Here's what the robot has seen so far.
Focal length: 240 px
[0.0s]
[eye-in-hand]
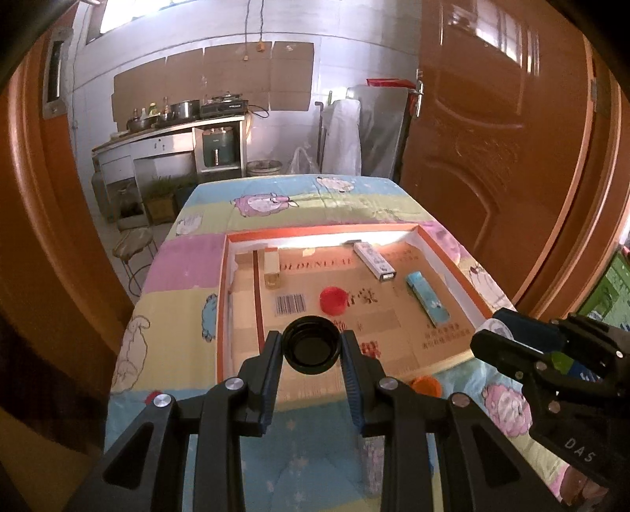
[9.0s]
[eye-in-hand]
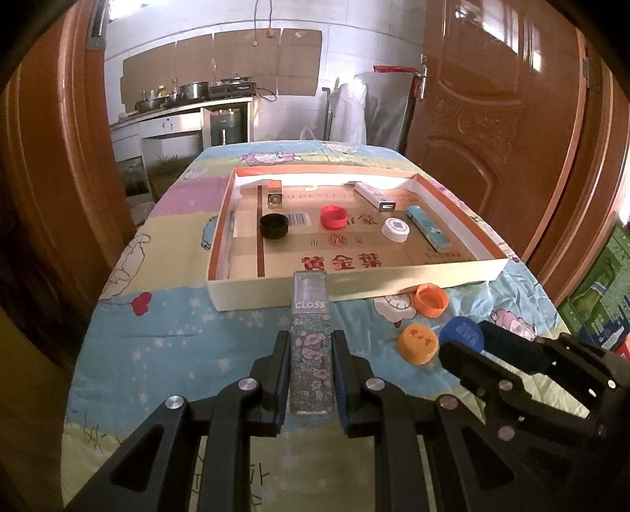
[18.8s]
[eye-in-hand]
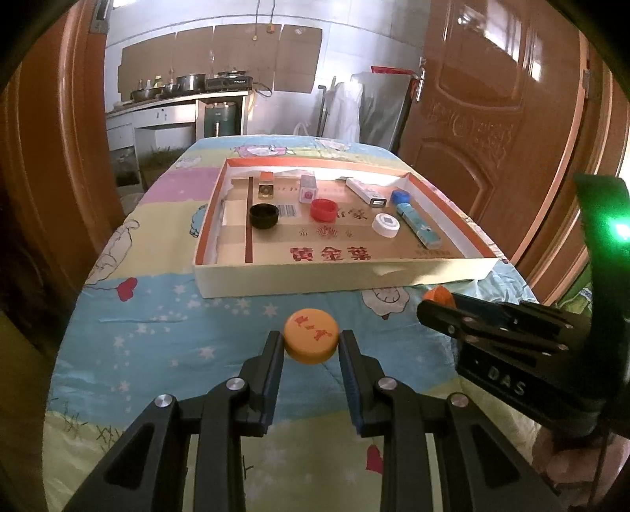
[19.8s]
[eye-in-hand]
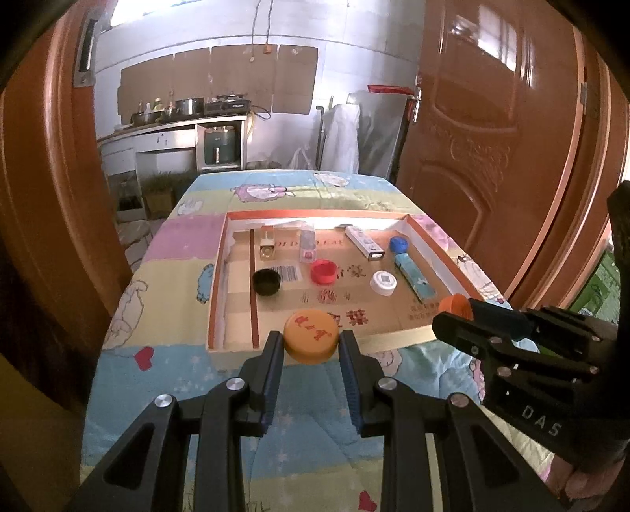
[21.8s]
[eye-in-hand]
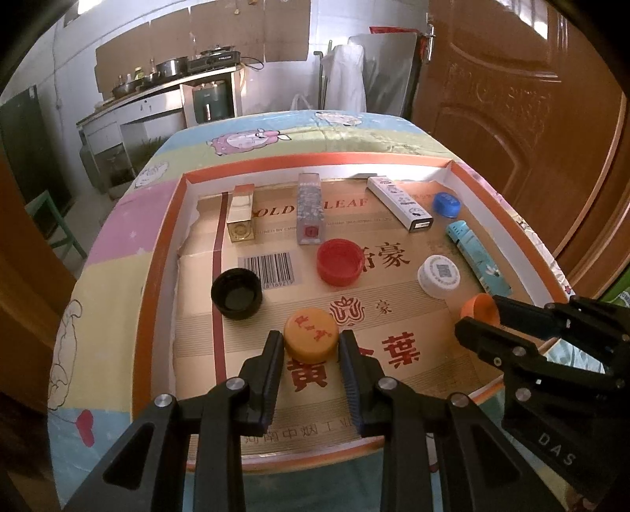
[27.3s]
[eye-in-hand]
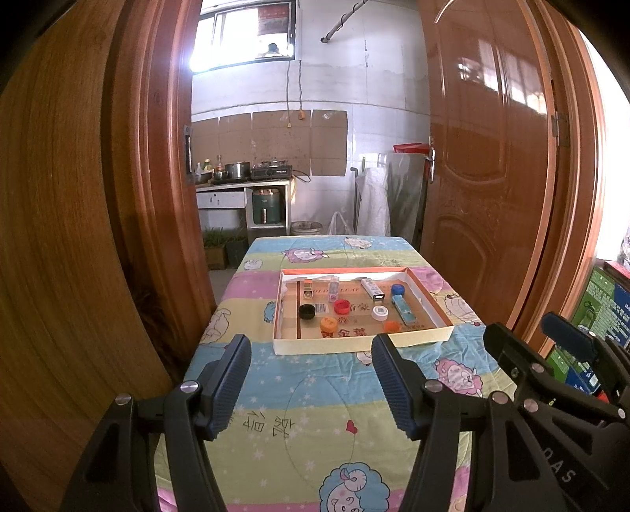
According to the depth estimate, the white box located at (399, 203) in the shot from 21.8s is 190 mm from the camera.
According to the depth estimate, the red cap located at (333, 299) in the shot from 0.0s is 253 mm from the camera.
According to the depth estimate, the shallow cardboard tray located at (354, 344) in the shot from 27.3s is 347 mm from the camera.
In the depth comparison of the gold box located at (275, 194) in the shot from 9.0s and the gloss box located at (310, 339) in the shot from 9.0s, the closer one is the gloss box.
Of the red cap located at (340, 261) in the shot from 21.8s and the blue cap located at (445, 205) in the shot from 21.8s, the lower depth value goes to the red cap.
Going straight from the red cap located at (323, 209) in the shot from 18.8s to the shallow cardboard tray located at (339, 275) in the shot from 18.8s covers 107 mm.
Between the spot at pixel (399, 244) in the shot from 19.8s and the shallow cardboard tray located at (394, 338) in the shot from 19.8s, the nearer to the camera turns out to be the shallow cardboard tray located at (394, 338) in the shot from 19.8s.
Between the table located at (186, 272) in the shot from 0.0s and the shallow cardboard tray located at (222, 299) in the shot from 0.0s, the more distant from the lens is the table.
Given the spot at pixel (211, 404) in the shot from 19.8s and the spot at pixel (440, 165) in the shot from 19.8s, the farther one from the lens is the spot at pixel (440, 165) in the shot from 19.8s.
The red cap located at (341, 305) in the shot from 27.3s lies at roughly 445 mm from the camera.
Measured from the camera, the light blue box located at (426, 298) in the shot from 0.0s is 268 mm away.
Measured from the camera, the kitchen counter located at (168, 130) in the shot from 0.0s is 1145 mm away.
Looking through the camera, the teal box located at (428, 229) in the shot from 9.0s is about 262 mm away.
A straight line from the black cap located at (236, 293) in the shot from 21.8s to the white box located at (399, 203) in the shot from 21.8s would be 149 mm long.
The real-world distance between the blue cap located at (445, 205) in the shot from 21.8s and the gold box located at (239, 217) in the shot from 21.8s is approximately 186 mm.
